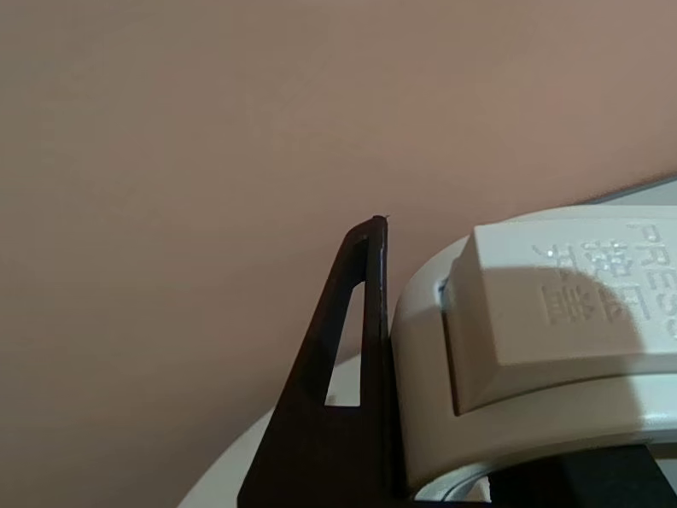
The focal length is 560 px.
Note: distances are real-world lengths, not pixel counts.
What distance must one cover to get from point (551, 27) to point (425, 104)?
0.264 ft

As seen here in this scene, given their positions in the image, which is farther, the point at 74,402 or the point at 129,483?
the point at 129,483

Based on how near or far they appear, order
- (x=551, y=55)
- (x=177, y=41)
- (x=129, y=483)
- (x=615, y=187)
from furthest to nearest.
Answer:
(x=129, y=483) > (x=615, y=187) > (x=551, y=55) > (x=177, y=41)

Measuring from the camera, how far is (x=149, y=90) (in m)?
0.268

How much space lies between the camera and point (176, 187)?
310 millimetres

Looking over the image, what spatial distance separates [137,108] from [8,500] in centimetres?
40.4

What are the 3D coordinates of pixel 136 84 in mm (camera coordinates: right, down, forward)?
(-92, -77, 264)

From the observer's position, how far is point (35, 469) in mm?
470

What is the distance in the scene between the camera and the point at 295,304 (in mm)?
418

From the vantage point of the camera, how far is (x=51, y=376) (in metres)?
0.396

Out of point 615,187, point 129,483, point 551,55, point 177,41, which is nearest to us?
point 177,41

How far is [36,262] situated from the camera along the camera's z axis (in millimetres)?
323

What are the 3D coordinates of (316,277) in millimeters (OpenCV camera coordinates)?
(-14, 16, 400)

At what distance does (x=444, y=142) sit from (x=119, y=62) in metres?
0.182

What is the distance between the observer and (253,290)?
393 millimetres

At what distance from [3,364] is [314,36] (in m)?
0.290

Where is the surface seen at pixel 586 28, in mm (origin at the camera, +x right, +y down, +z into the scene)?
(141, -128, 306)

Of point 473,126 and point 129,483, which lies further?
point 129,483

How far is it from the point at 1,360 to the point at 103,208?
144 millimetres

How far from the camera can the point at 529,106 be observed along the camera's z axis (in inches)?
13.21

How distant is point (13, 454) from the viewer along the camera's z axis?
1.471ft

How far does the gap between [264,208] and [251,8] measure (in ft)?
0.391

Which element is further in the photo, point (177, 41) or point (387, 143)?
point (387, 143)
